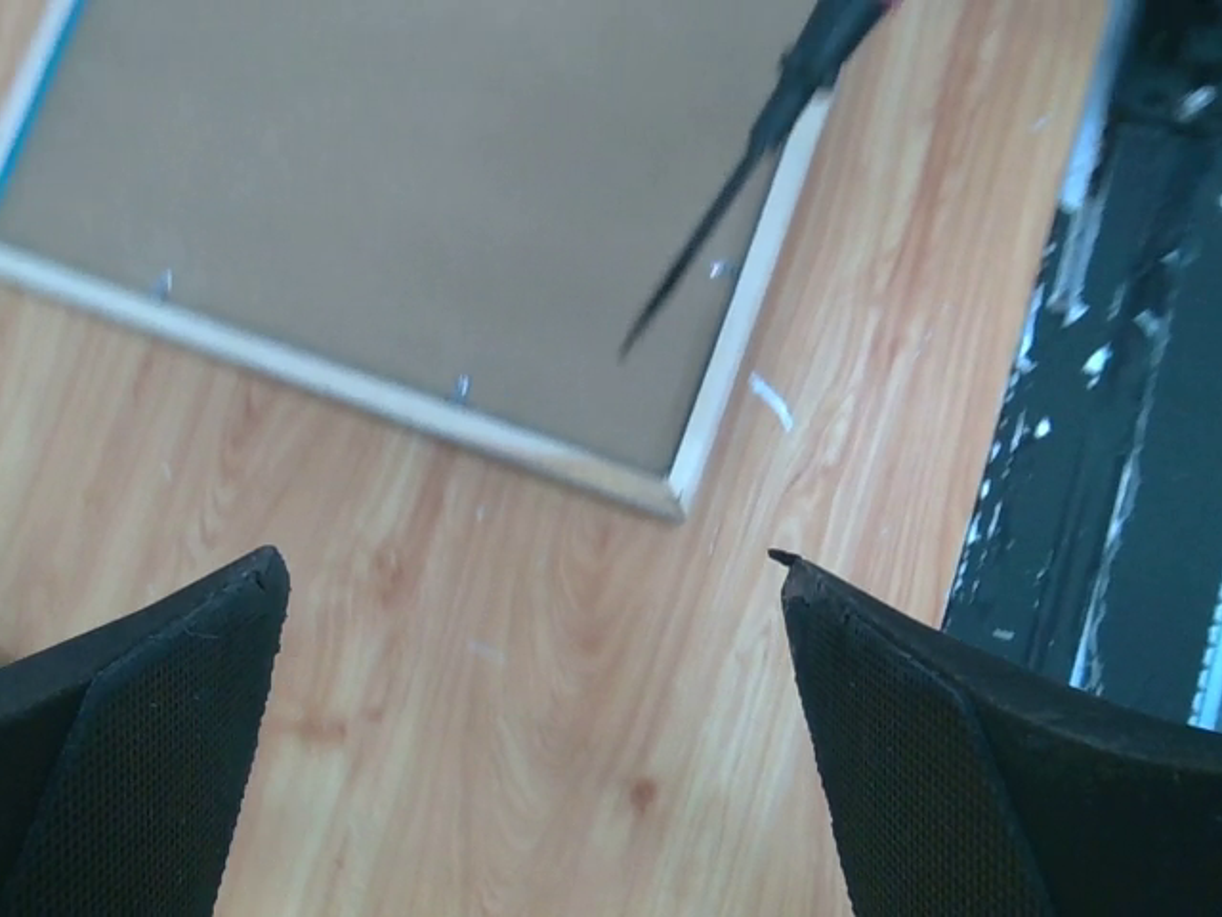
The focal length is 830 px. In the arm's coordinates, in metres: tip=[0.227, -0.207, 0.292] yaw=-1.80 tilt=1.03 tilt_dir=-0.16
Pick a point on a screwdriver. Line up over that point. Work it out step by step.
Screwdriver: pixel (820, 42)
Where the gripper would land: (598, 588)
Offset right in the image ≈ 0.063 m
Offset up in the image ≈ 0.129 m
Image right, in the arm's axes = (cos(yaw), sin(yaw)) = (cos(-1.80), sin(-1.80)) = (-0.227, -0.974)
Image up, in the arm's axes = (-sin(yaw), cos(yaw)) = (0.974, -0.227)
Move = offset right · image right + offset up · image up = 0.063 · (-0.227, -0.974) + 0.129 · (0.974, -0.227) = (0.111, -0.091) m
Goal = tip + move = (0.227, -0.207) + (0.111, -0.091) = (0.338, -0.298) m
Length of the move = √(0.111² + (-0.091)²) = 0.144 m
Lined up before the move (within 0.02 m)? 0.144 ≥ 0.02, so no
